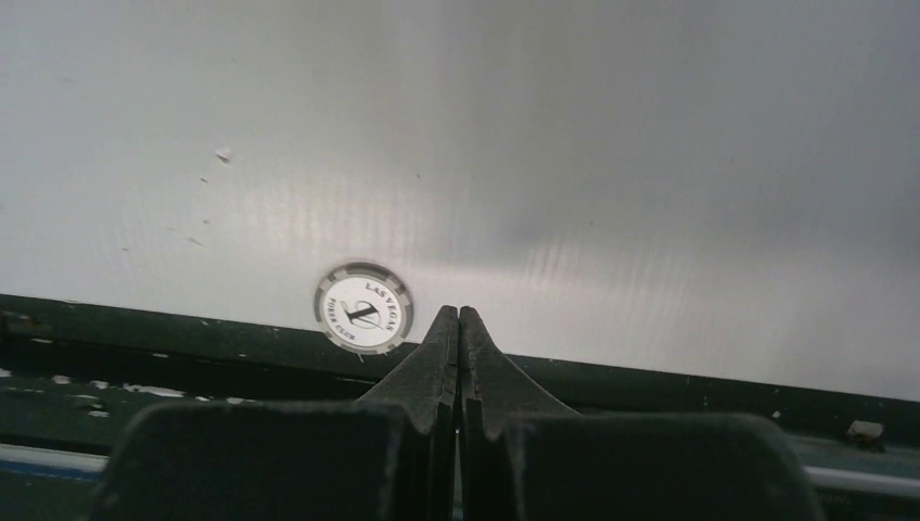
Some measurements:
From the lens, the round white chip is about 7.4 inches away.
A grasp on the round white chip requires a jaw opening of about 1.6 inches.
